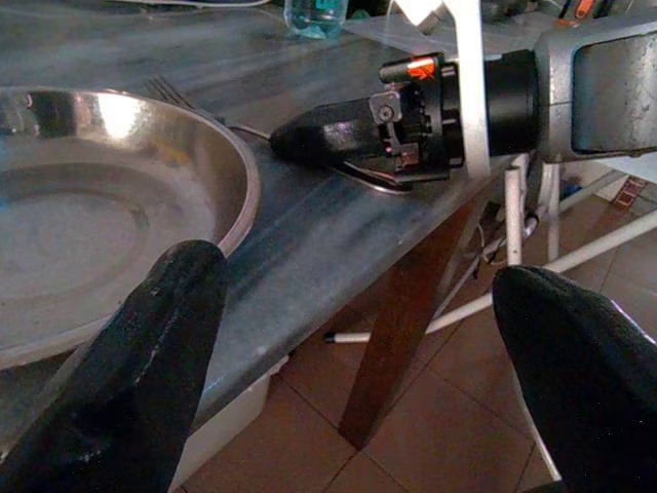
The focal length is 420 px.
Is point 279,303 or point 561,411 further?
point 279,303

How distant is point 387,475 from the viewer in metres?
0.795

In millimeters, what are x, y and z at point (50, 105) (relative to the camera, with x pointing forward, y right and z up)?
(193, -132, 66)

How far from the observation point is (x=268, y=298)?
156 millimetres

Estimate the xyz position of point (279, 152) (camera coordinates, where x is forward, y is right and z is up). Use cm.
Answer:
(23.2, -3.0, 5.2)

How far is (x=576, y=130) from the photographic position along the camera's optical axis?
0.166m

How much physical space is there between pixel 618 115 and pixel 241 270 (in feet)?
0.511

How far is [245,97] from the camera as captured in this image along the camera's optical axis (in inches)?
11.21

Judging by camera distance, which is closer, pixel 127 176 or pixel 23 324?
pixel 23 324

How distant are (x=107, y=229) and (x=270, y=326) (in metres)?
0.082

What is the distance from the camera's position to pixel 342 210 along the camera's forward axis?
203mm

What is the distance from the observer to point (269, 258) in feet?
0.568

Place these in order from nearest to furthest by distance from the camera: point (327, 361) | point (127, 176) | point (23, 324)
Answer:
point (23, 324) < point (127, 176) < point (327, 361)

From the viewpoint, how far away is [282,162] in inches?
8.95

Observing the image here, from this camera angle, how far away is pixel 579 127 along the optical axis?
0.165m

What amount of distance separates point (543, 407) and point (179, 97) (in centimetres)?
26.6

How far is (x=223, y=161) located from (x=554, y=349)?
0.514 ft

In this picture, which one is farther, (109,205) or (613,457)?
(109,205)

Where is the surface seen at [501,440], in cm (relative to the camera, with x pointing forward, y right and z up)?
(88.2, 36.0, -41.5)

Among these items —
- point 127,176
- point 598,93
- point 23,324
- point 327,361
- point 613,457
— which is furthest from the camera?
point 327,361

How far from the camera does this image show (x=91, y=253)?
159 millimetres

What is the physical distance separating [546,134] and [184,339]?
0.539 feet
